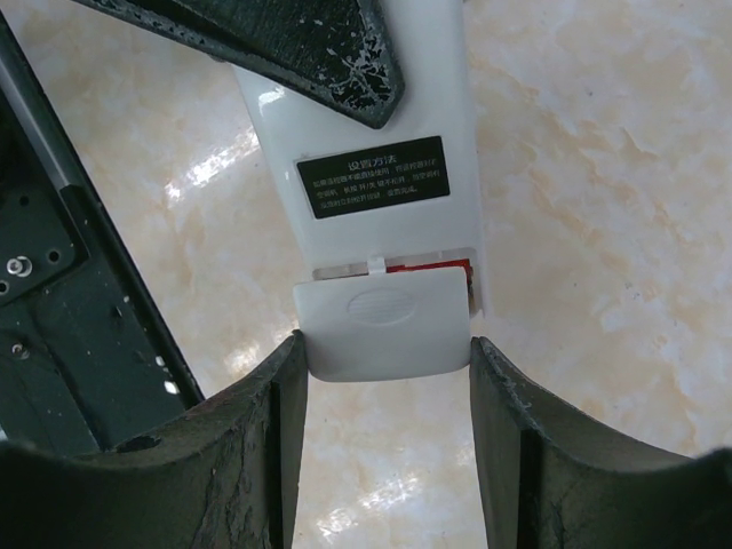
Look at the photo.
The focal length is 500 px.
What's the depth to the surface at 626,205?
0.282m
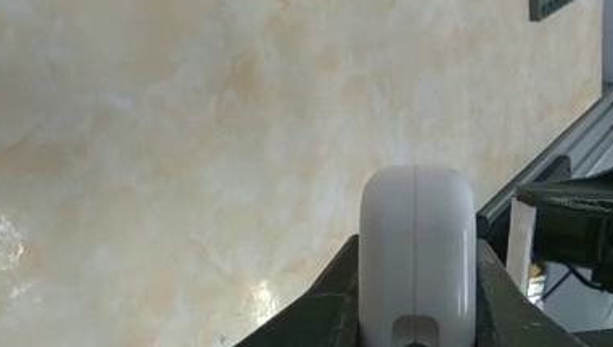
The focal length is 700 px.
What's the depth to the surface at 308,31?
0.367m
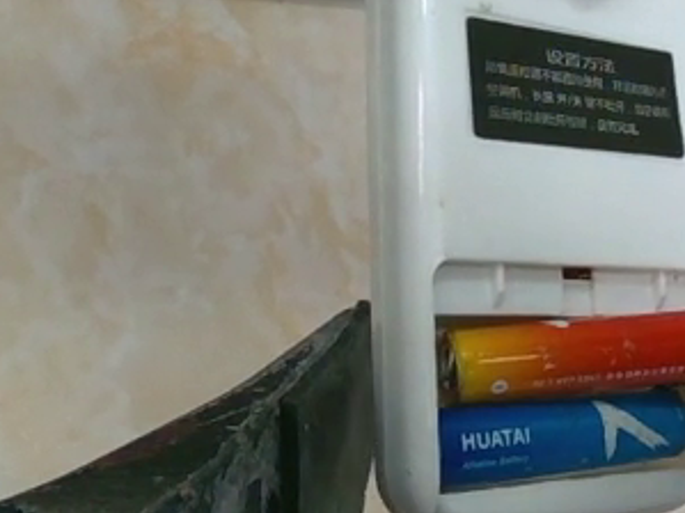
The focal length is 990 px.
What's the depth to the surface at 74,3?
0.419m
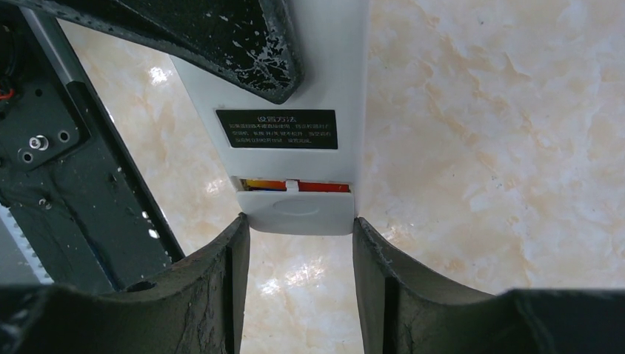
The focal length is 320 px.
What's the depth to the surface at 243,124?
0.101m
